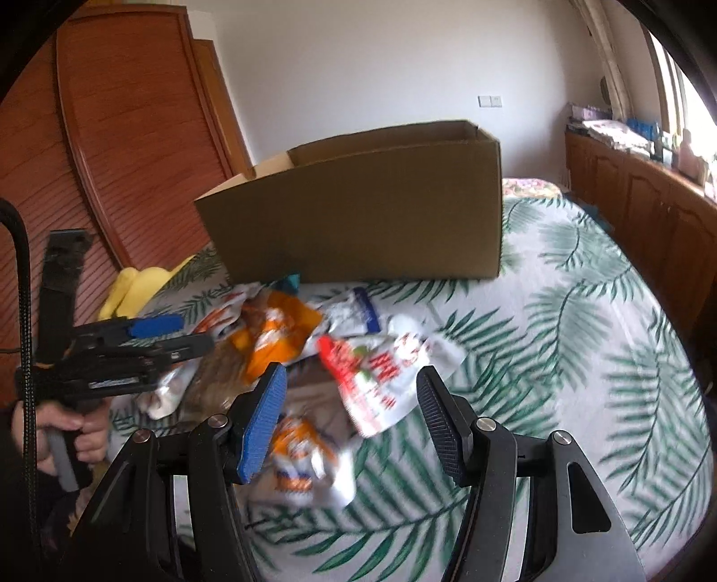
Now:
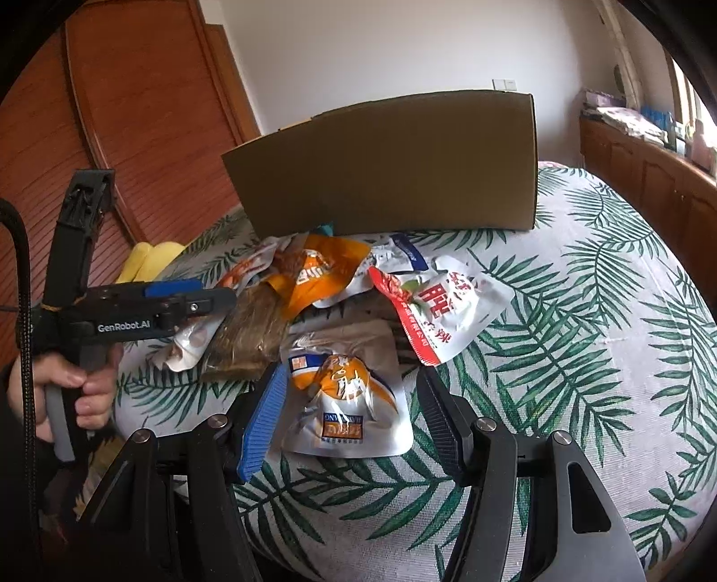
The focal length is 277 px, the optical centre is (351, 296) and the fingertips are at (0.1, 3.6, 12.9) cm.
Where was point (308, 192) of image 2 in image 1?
[276, 242]
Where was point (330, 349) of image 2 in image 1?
[286, 409]
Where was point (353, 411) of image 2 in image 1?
[301, 470]
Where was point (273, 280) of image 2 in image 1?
[238, 338]
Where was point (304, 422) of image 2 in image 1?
[262, 475]
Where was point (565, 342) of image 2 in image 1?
[512, 407]
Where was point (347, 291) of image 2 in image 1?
[304, 353]
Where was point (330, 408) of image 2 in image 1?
[281, 466]
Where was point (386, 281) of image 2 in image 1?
[335, 349]
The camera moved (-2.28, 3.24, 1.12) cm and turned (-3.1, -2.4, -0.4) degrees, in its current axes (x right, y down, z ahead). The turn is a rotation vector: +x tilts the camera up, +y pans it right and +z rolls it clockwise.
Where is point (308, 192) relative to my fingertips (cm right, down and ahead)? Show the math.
Same point in image 1: (276, 242)
Lens distortion: too large to triangulate
Depth by eye ≈ 25.1 cm
Right of the camera ≈ -4.0 cm
Down from the camera ≈ -10.0 cm
From the fingertips = (right, down, depth) − fingertips = (-4.0, -10.0, 25.1) − (0.1, 3.6, 12.9) = (-4.1, -13.6, 12.2) cm
Would closing now pinch that exact spot? no
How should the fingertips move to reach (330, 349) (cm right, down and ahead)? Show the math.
Same point in image 1: (286, 409)
Lens distortion: too large to triangulate
Depth by eye ≈ 15.3 cm
Right of the camera = (x − centre x) × depth ÷ focal length = (330 − 351) × 15.3 ÷ 277 = -1.2 cm
Down from the camera = (y − centre y) × depth ÷ focal length = (349 − 296) × 15.3 ÷ 277 = 2.9 cm
From the fingertips = (right, down, depth) − fingertips = (-1.2, 2.9, 15.3) − (0.1, 3.6, 12.9) = (-1.3, -0.7, 2.4) cm
Would closing now pinch that exact spot? no
